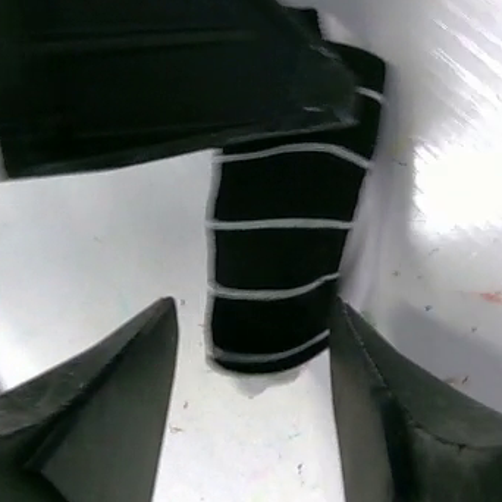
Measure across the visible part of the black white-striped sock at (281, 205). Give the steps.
Real size ≈ 3.8 cm
Opposite edges: (217, 190), (351, 222)
Size in pixels = √((351 - 217)² + (222 - 190)²) = 138 px
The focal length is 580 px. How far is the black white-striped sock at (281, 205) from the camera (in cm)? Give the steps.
Depth = focal length · real size / size in pixels = 580 · 3.8 / 138 = 16.0 cm
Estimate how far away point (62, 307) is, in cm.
28.4
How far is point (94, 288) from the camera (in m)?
0.264
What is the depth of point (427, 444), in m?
0.062
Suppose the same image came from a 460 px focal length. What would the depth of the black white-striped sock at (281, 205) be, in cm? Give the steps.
Depth = focal length · real size / size in pixels = 460 · 3.8 / 138 = 12.7 cm
